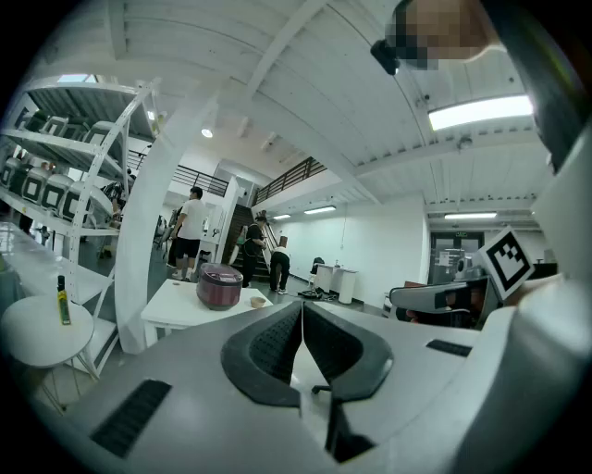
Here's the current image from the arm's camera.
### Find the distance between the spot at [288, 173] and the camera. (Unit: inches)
about 187.3 inches

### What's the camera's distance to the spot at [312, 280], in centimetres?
about 371.5 centimetres

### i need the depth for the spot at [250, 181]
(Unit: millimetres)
about 7188 millimetres

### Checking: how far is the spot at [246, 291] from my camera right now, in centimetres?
about 115.1 centimetres

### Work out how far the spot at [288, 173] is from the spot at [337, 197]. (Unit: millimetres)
about 2159 millimetres

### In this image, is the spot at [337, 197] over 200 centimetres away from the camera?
yes

